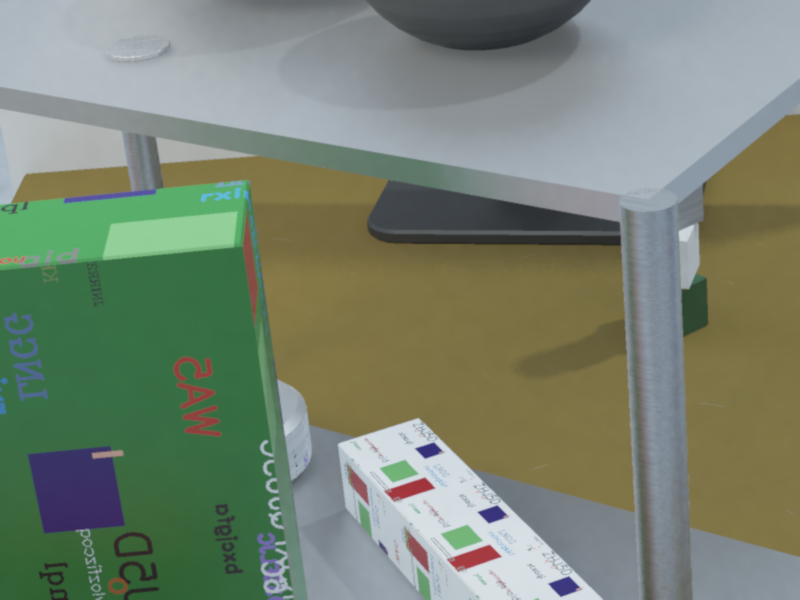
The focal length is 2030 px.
pixel (x=436, y=194) z distance from camera (meters): 1.385
which farther pixel (x=346, y=335) vs pixel (x=697, y=25): pixel (x=346, y=335)
distance camera to pixel (x=695, y=224) (meters): 1.177
depth reading for pixel (x=742, y=145) (meters): 0.666
shallower of pixel (x=400, y=205) and pixel (x=748, y=591): pixel (x=748, y=591)
